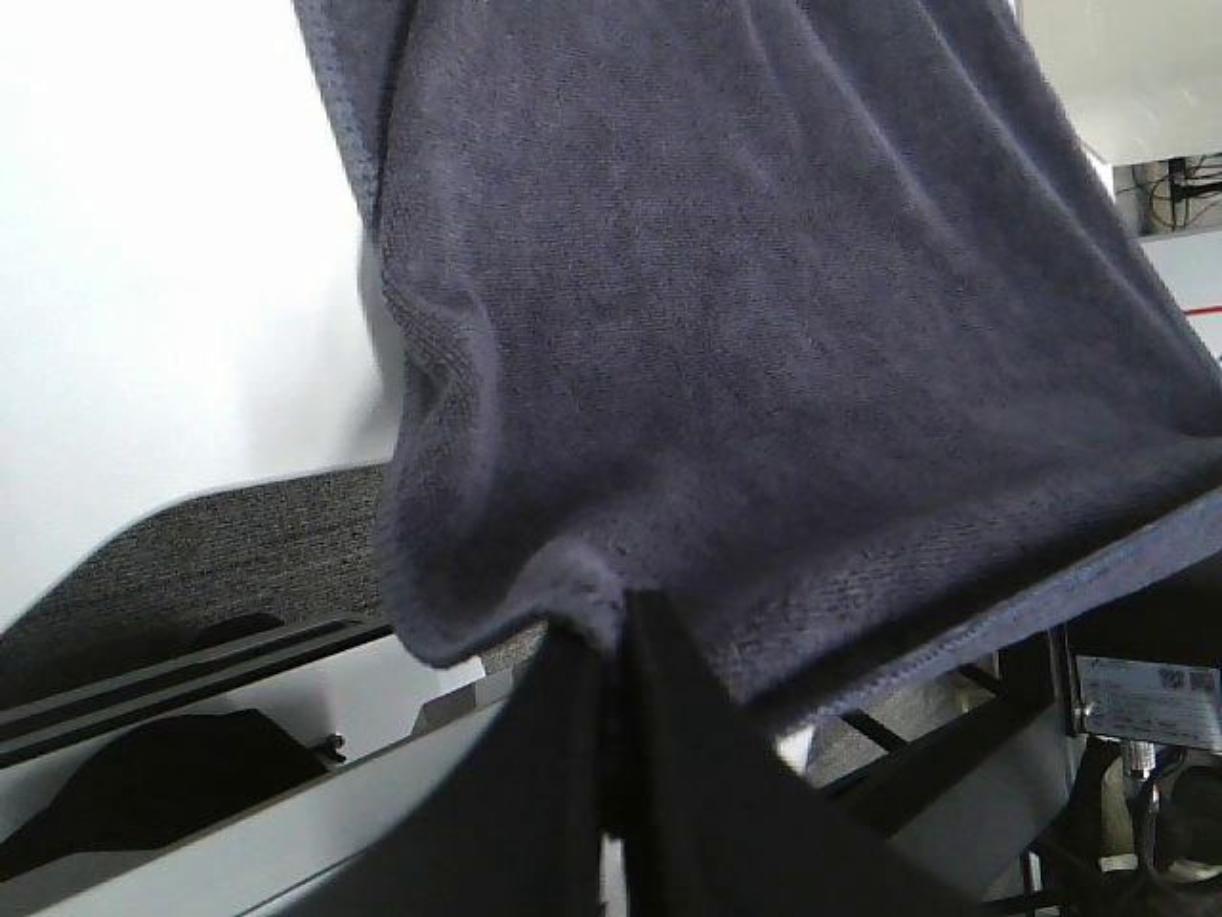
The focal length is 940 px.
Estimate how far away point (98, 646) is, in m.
0.70
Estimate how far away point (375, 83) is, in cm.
21.2
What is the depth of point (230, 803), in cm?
40.9
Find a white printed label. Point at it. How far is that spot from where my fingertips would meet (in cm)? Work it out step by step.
Where the fingertips would meet: at (607, 663), depth ~ 12.1 cm
White printed label: at (1152, 702), depth ~ 46.3 cm
Forward = object depth - fingertip depth = 46.3 - 12.1 = 34.2 cm
Right of the fingertips ~ 26.5 cm
Down from the fingertips ~ 10.8 cm
Distance = sqrt(forward**2 + right**2 + down**2) = sqrt(34.2**2 + 26.5**2 + 10.8**2) = 44.6 cm
